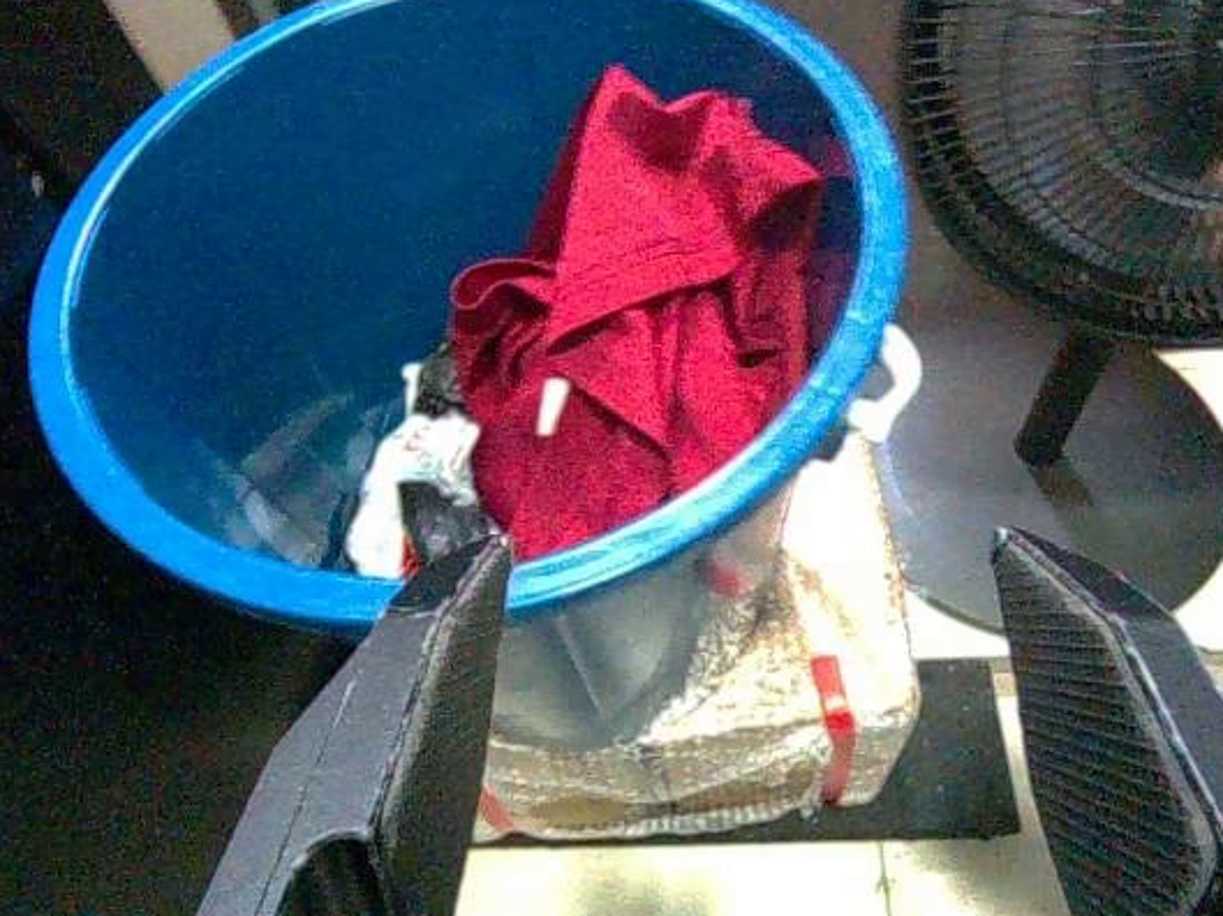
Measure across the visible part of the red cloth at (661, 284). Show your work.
Real size: about 19.7 cm
Endpoints: (494, 517), (766, 139)
Size in the image = sqrt((766 - 494)^2 + (517 - 139)^2) = 466 px
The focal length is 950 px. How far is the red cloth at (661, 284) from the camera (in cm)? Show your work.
Depth = focal length * real size / size in the image = 950 * 19.7 / 466 = 40.2 cm
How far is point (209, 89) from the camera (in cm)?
39.4
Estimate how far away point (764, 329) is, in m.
0.42
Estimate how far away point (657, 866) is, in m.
0.76
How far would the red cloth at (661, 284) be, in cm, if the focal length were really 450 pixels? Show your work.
Depth = focal length * real size / size in the image = 450 * 19.7 / 466 = 19.0 cm
